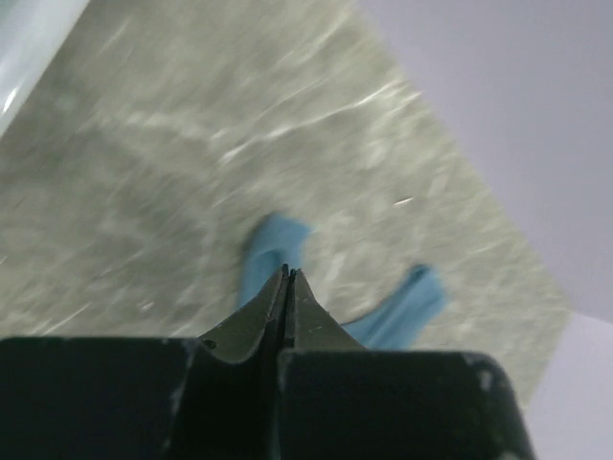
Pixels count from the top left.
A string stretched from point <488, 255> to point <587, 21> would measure 34cm.
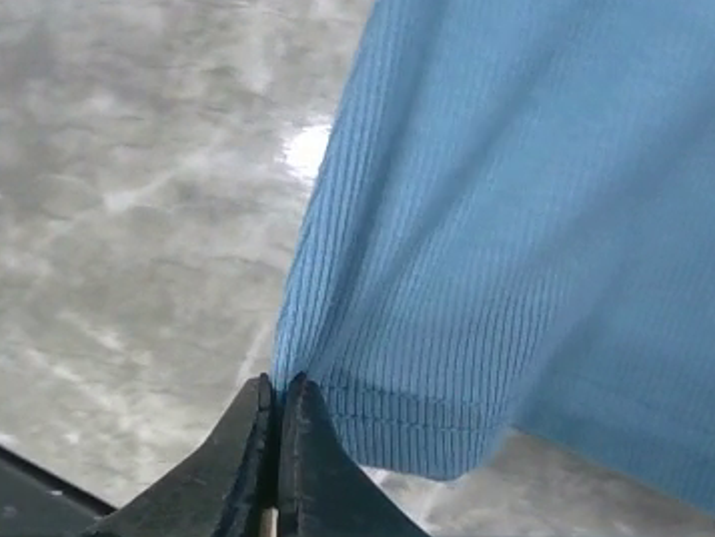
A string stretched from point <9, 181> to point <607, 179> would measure 15cm.
